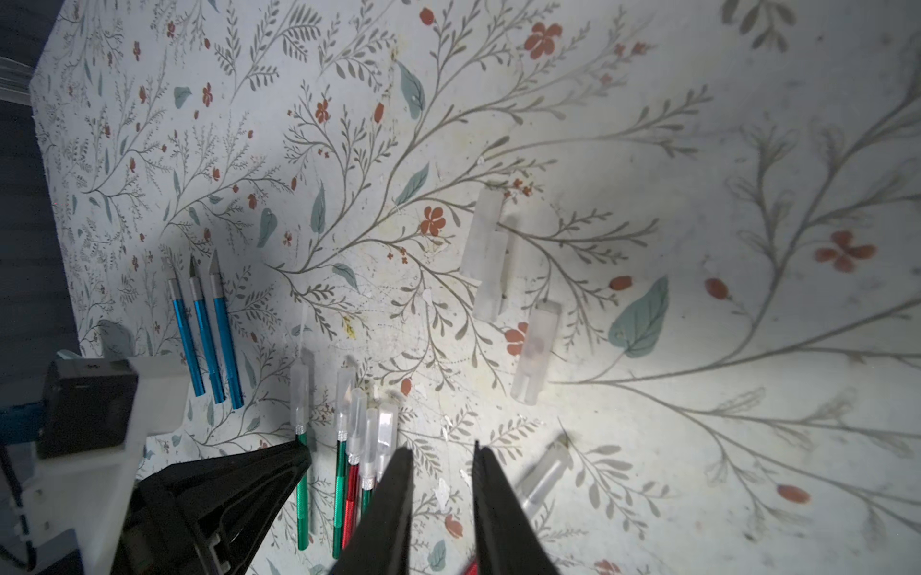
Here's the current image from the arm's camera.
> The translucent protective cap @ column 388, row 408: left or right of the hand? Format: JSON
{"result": "left"}
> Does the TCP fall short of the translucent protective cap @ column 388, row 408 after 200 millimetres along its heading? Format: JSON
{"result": false}
